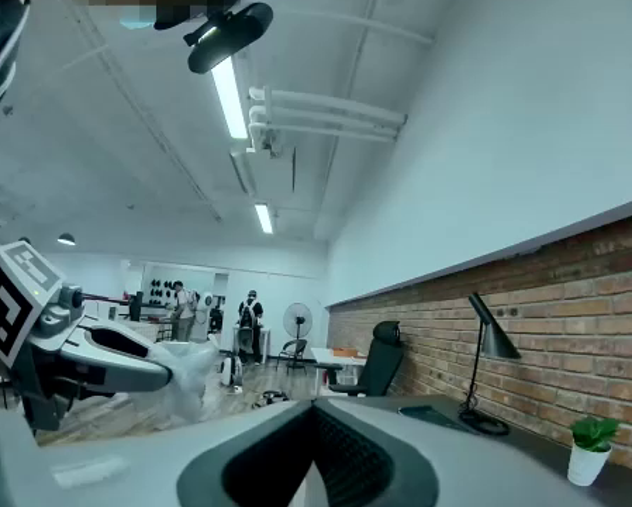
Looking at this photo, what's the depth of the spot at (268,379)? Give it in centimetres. 312.8cm
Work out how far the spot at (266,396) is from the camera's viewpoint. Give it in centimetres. 209.6cm
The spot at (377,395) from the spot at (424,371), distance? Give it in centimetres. 36.0cm
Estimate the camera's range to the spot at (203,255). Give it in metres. 4.924m
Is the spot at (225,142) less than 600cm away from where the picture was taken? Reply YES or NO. YES
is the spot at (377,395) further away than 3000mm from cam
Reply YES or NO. NO
